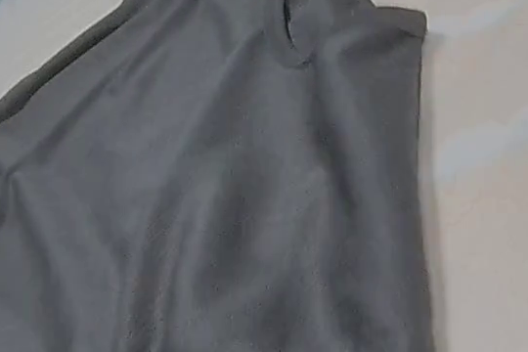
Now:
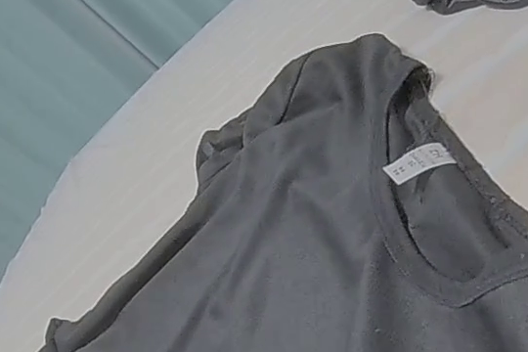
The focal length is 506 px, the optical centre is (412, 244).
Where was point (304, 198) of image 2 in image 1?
[213, 3]
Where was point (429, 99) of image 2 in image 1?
out of view
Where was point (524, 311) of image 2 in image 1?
[341, 54]
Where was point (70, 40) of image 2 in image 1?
out of view
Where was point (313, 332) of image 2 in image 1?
[185, 96]
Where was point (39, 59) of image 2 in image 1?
out of view
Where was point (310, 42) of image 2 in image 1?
out of view
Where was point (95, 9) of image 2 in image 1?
out of view
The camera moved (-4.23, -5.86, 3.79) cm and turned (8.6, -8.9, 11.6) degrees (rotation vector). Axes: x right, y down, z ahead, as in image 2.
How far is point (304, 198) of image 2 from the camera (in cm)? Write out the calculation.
Same point in image 1: (213, 3)
Lens distortion: too large to triangulate
Depth by eye ≈ 30.0 cm
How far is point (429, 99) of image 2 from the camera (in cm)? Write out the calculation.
Same point in image 1: out of view, so can't triangulate
Depth by eye ≈ 29.5 cm
